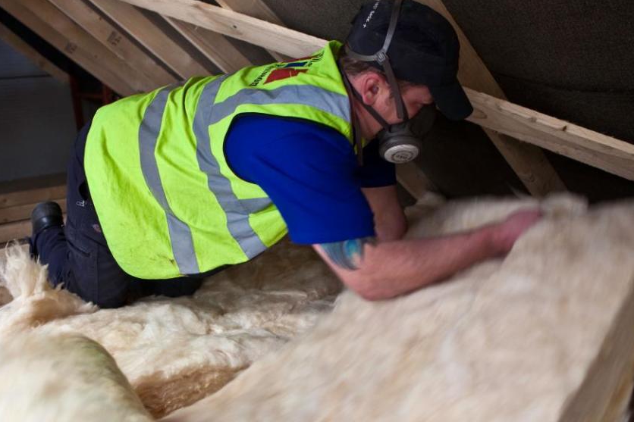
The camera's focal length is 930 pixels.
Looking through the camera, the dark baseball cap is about 6 feet away.
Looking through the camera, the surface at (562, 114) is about 6 feet away.
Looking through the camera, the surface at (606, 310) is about 4 feet away.
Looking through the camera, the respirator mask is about 6 feet away.
